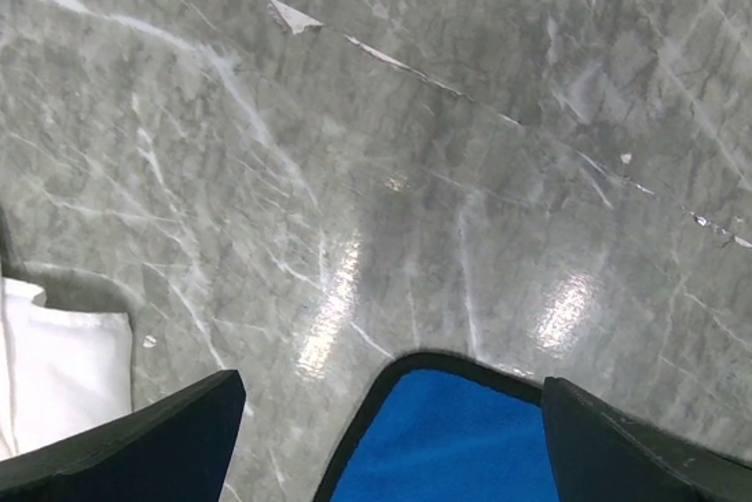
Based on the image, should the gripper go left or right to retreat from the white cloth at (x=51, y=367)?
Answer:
right
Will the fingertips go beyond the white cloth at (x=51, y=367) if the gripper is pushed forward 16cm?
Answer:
Yes
